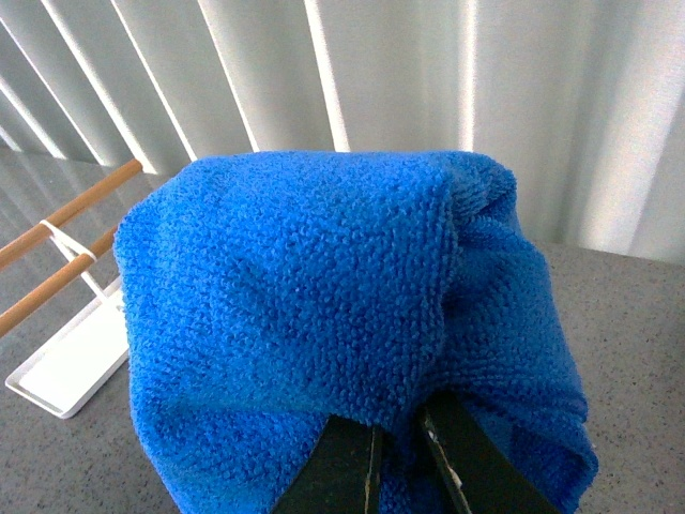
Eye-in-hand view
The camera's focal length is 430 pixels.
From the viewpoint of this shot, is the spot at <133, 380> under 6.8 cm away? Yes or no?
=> No.
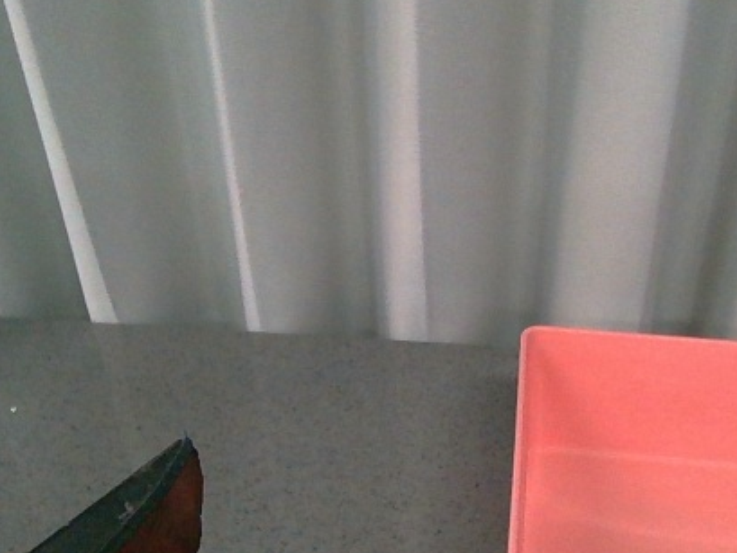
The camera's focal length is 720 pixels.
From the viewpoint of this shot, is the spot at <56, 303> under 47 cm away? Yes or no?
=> No.
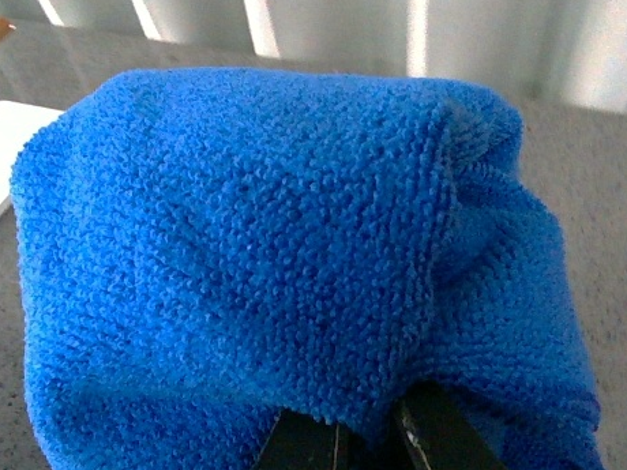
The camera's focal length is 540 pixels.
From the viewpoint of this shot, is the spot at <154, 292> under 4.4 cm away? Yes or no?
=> No.
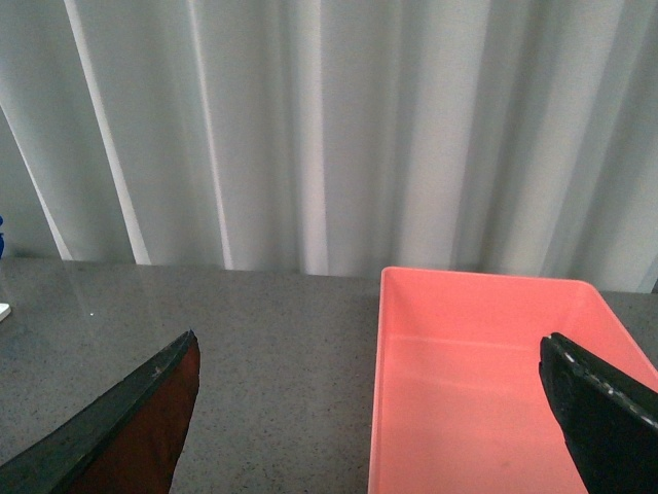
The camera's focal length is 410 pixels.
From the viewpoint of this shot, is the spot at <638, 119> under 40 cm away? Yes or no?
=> No.
